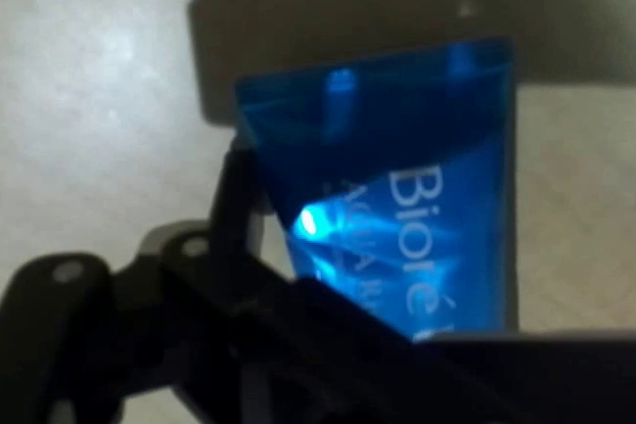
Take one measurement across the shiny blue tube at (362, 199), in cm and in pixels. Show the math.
Actual span ≈ 4.6 cm
Endpoints: (277, 210), (510, 182)
Apparent span = sqrt((510 - 277)^2 + (210 - 182)^2) = 235 px
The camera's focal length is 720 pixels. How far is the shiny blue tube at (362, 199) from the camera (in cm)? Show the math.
Distance = focal length * actual span / apparent span = 720 * 4.6 / 235 = 14.1 cm
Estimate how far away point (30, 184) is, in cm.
16.3
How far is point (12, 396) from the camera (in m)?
0.084
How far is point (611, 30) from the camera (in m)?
0.142
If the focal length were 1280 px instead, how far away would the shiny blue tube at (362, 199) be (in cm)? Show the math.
Distance = focal length * actual span / apparent span = 1280 * 4.6 / 235 = 25.1 cm
